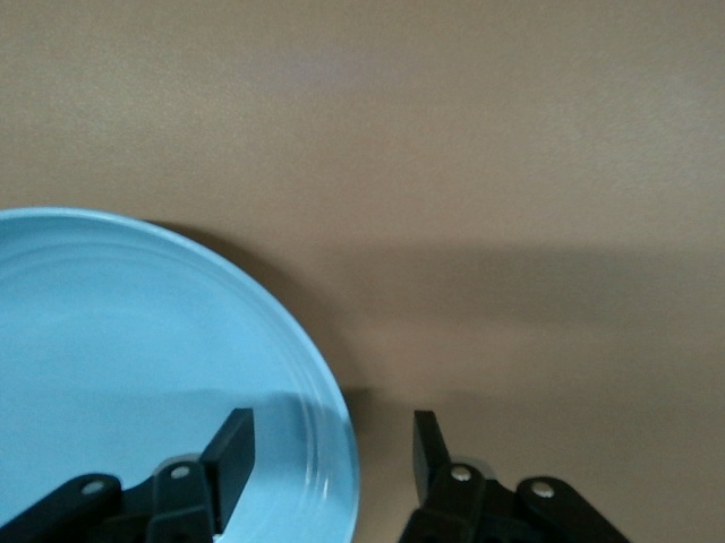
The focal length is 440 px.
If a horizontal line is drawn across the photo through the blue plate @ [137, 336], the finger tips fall below it.
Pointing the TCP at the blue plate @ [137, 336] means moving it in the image up.
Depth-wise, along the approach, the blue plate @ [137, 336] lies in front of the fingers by 1.1 cm.
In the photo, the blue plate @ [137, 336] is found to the left of the gripper.
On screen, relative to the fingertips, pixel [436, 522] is lower.
